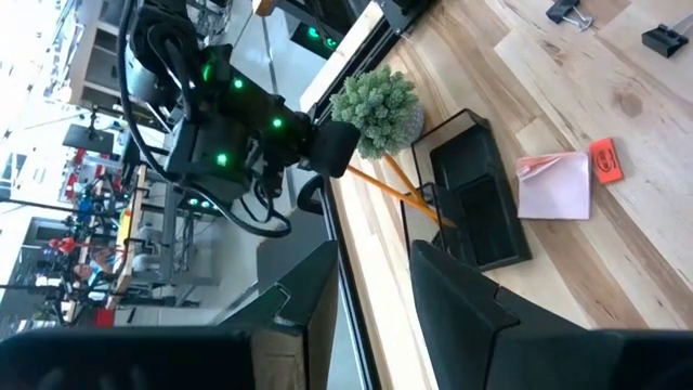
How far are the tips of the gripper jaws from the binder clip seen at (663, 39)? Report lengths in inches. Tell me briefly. Measured from the fingertips, the binder clip seen at (663, 39) is 17.0 inches away.
